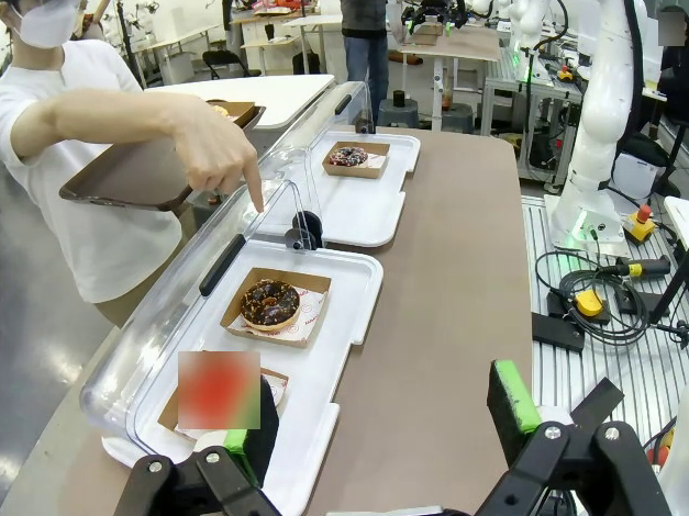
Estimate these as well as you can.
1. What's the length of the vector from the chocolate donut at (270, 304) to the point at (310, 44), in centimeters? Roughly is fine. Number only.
390
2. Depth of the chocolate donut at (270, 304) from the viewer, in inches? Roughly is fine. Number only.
24
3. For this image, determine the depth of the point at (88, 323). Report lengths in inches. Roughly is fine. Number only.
66
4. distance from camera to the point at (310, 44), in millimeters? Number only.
3740
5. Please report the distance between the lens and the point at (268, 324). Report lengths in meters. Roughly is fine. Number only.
0.57
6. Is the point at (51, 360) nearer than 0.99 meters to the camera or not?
No
